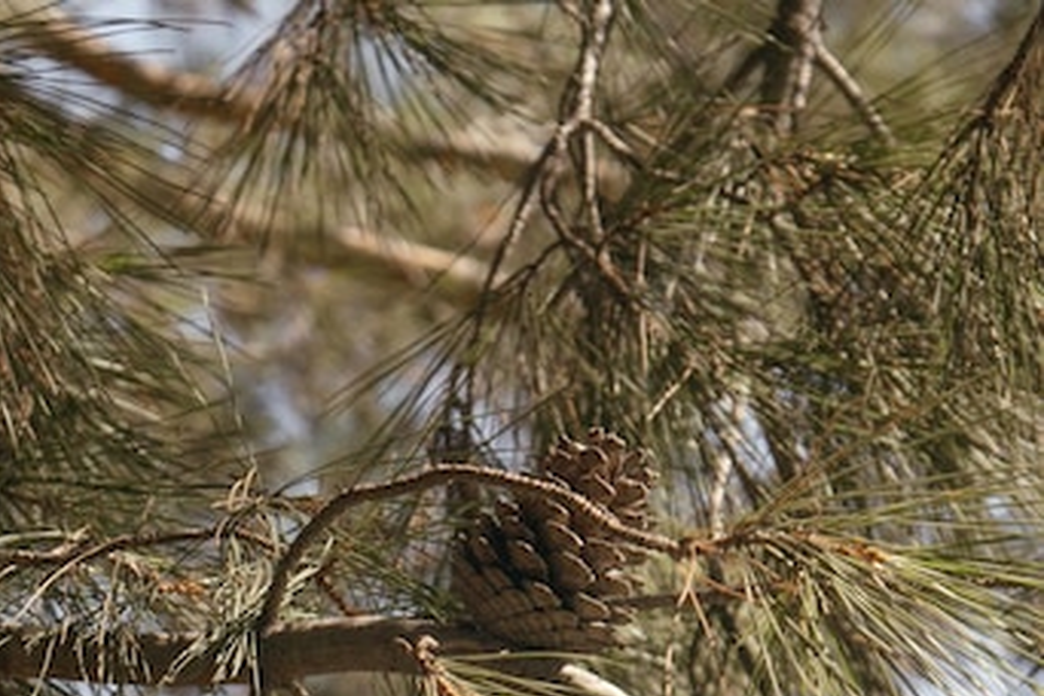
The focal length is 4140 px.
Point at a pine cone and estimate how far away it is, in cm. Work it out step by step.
Location: (557, 551)
Edge pixels: (502, 639), (627, 447)
Size in pixels = sqrt((627 - 502)**2 + (639 - 447)**2) = 229 px
Real size ~ 8.7 cm
Distance = focal length * real size / size in pixels = 4140 * 8.7 / 229 = 157.3 cm
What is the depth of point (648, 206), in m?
1.957
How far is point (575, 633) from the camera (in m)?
1.568
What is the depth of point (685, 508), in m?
1.989
